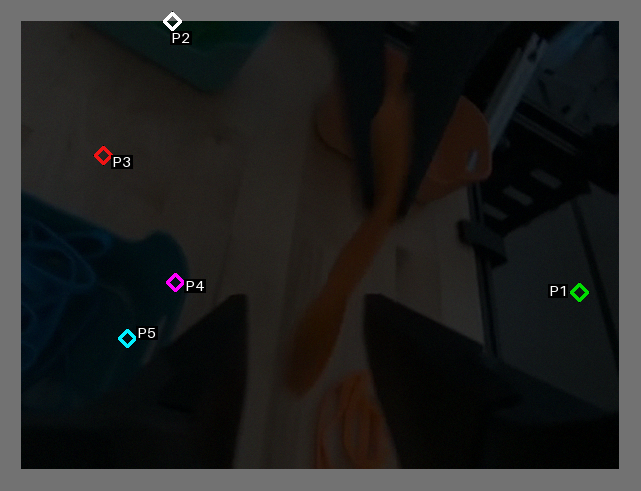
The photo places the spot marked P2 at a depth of 35.1 cm.
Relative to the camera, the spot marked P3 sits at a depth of 28.9 cm.
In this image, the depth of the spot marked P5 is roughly 23.9 cm.
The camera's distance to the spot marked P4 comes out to 21.9 cm.
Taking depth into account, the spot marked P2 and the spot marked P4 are 24.0 cm apart.
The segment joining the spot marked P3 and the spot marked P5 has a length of 12.6 cm.
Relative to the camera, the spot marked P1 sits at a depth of 221.1 cm.
